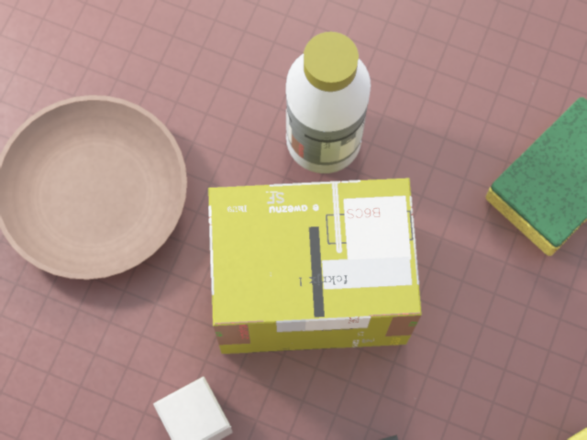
What is the depth value of the bottle at (326, 104)?
[A] 110 cm
[B] 64 cm
[C] 37 cm
[D] 190 cm
[B] 64 cm
What is the depth value of the bowl at (90, 187)?
[A] 138 cm
[B] 73 cm
[B] 73 cm
What is the depth value of point (94, 28)?
[A] 35 cm
[B] 76 cm
[B] 76 cm
What is the depth value of point (337, 338)?
[A] 67 cm
[B] 31 cm
[A] 67 cm
What is the depth value of the box at (313, 266)?
[A] 116 cm
[B] 63 cm
[C] 19 cm
[D] 34 cm
[B] 63 cm
What is the depth value of the sponge at (548, 182)?
[A] 71 cm
[B] 148 cm
[A] 71 cm
Which is further into the scene, point (335, 273) or point (476, 92)?
[A] point (335, 273)
[B] point (476, 92)
[B] point (476, 92)
